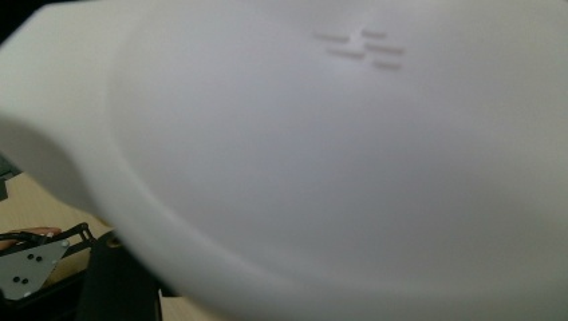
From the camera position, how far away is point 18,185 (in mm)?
426

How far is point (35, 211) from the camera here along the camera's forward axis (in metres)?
0.42

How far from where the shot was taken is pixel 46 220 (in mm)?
415

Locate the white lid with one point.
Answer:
(348, 153)
